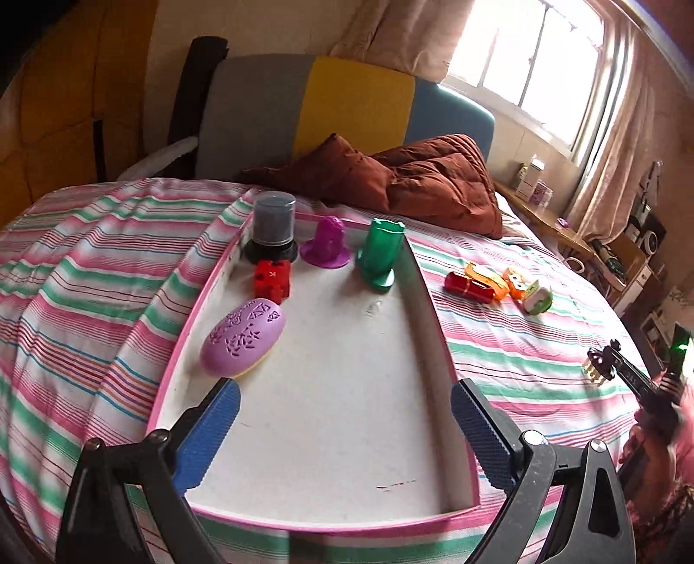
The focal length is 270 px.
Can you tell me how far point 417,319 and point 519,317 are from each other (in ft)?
0.637

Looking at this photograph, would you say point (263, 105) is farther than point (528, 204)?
No

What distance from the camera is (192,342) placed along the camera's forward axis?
16.7 centimetres

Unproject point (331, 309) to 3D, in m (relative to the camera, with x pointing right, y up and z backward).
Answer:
(-0.012, -0.005, -0.239)

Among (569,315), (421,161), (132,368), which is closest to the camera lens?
(132,368)

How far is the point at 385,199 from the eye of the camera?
0.406 metres

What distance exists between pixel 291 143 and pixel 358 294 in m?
0.802

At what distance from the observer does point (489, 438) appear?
0.239 ft

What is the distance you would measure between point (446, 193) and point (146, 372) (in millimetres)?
497

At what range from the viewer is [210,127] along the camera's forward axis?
733 mm

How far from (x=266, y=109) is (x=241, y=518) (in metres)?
1.033

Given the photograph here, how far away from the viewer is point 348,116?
0.759 meters

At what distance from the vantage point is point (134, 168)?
482mm

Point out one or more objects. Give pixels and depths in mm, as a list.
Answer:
- tray [329,434]: 158 mm
- lilac egg [243,339]: 164 mm
- red block [271,280]: 228 mm

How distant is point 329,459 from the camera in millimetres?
145

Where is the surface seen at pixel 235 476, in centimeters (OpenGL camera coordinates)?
(-6.4, -10.2, -12.3)

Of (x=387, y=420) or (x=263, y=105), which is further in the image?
(x=263, y=105)

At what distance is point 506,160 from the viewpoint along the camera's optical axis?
1.099 meters
